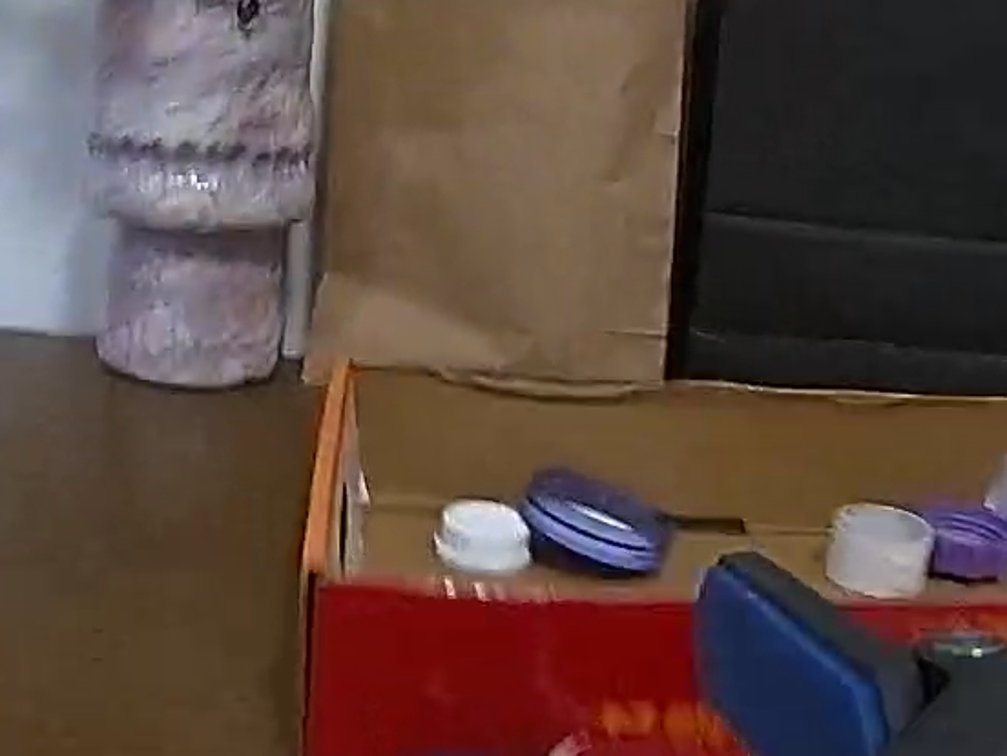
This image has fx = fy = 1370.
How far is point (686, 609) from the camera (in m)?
0.37
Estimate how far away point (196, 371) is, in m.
0.77
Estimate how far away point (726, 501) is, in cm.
59.9
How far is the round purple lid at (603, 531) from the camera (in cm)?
57.6
